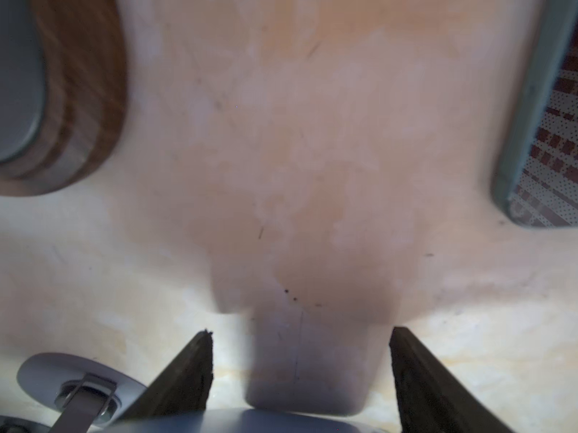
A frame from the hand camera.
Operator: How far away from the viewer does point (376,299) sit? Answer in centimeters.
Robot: 9.3
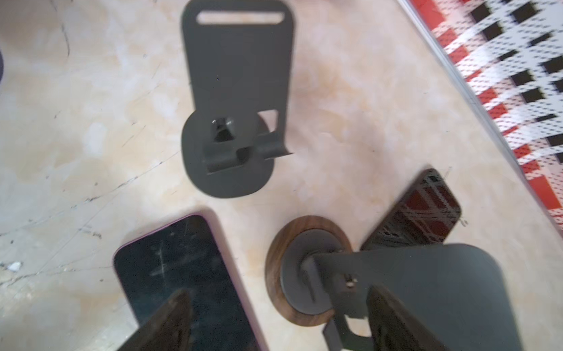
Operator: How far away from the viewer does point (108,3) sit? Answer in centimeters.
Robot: 18.8
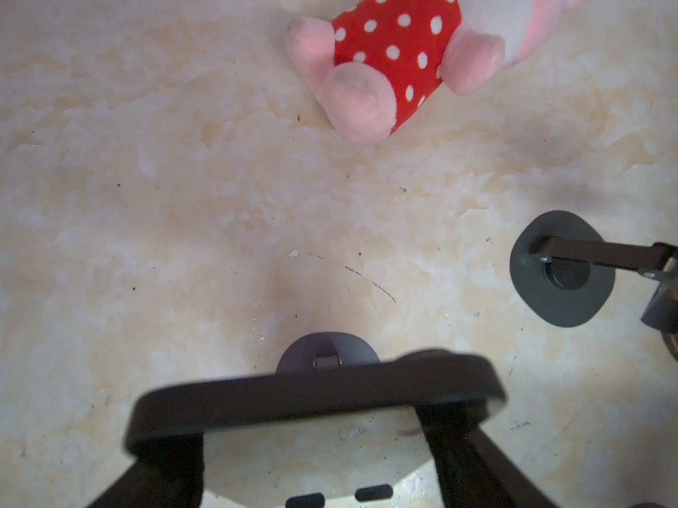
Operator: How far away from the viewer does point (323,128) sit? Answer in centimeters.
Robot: 23.0
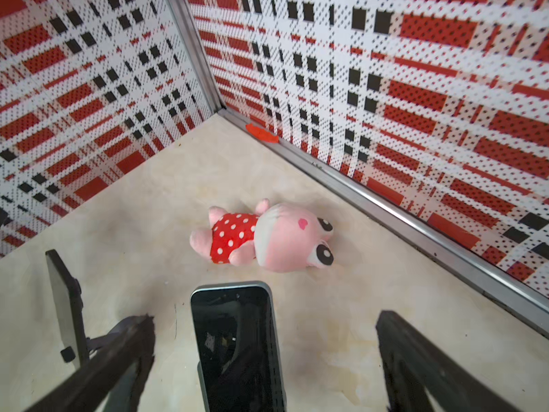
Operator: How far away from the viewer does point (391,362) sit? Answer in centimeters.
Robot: 8.9
